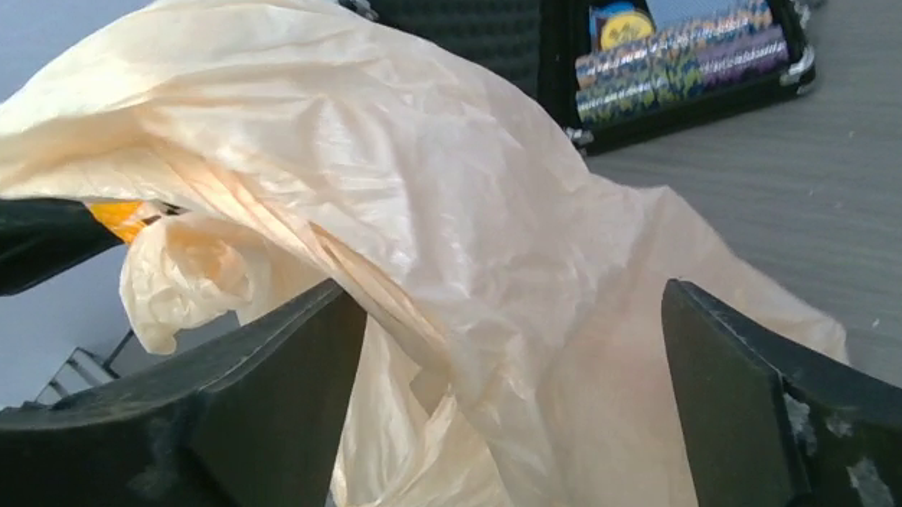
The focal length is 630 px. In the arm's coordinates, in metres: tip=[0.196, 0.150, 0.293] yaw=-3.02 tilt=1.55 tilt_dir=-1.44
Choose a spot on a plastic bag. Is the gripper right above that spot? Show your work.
Plastic bag: at (362, 164)
Spot straight below the gripper: (507, 291)
Error right in the picture: about -0.022 m
Error up in the picture: about 0.022 m
Picture right, in the arm's axes = (cos(yaw), sin(yaw)) = (cos(-3.02), sin(-3.02)) = (-0.993, -0.121)
Picture up, in the arm's axes = (-sin(yaw), cos(yaw)) = (0.121, -0.993)
Move = error right * picture right + error up * picture up = -0.022 * (-0.993, -0.121) + 0.022 * (0.121, -0.993) = (0.025, -0.019) m
Target = tip + move = (0.196, 0.150) + (0.025, -0.019) = (0.221, 0.131) m
Distance to move = sqrt(0.025^2 + (-0.019)^2) = 0.031 m
Lined up (within 0.02 m)? 0.031 >= 0.02, so no
